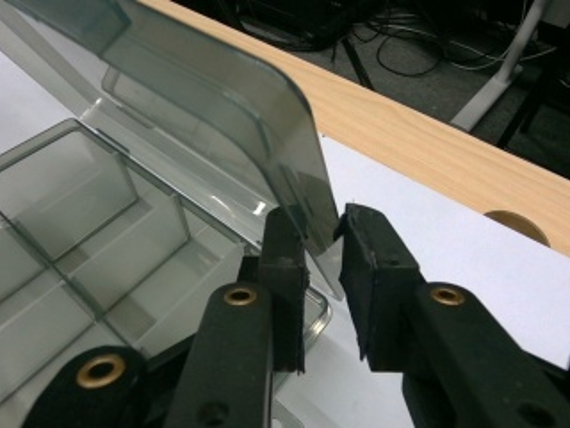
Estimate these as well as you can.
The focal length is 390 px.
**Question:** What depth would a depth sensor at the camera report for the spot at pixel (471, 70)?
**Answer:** Roughly 149.2 cm

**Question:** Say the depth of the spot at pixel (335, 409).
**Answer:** Roughly 17.8 cm

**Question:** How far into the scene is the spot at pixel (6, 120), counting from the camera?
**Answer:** Roughly 30.0 cm

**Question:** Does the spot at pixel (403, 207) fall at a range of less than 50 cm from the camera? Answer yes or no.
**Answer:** Yes

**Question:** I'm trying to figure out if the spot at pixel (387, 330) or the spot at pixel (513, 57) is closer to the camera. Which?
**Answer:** The spot at pixel (387, 330)

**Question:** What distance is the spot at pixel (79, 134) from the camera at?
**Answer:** Roughly 24.3 cm

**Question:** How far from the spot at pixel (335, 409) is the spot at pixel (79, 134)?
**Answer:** Roughly 21.6 cm

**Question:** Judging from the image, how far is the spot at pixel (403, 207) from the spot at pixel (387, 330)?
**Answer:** Roughly 18.3 cm

